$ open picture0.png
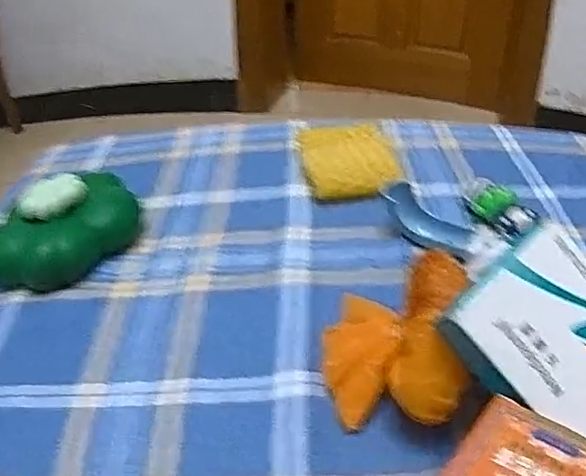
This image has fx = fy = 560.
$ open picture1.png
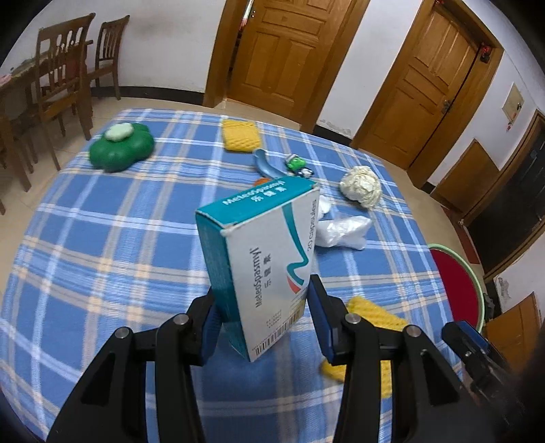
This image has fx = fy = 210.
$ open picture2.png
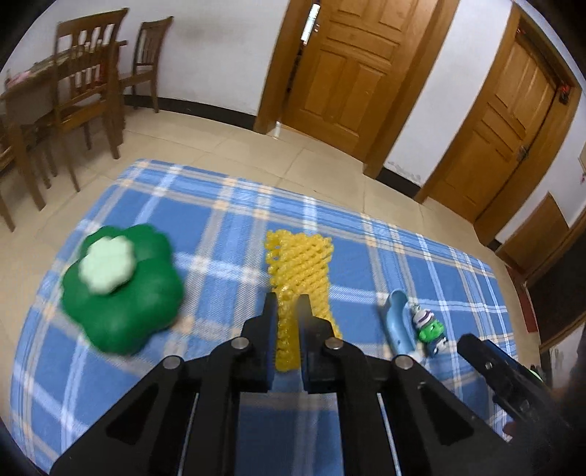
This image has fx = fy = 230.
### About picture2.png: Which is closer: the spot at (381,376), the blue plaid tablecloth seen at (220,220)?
The spot at (381,376)

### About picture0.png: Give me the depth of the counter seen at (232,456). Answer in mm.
185 mm

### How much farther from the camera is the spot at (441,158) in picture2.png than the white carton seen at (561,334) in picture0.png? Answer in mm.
1095 mm

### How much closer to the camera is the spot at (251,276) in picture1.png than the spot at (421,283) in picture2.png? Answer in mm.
129 mm

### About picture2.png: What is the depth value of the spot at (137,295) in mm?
104 mm

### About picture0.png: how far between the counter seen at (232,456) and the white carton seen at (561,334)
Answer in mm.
119 mm

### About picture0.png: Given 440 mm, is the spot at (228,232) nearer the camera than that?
Yes

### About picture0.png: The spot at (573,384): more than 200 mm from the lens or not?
No

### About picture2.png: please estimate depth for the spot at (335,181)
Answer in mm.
1360 mm

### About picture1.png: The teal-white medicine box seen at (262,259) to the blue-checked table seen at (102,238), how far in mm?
169 mm

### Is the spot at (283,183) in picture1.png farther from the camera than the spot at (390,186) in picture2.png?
No

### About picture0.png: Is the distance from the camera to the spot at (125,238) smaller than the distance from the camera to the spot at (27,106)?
Yes

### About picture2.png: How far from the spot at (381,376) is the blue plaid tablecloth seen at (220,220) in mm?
170 mm

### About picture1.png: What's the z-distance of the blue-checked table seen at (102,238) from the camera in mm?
147 mm

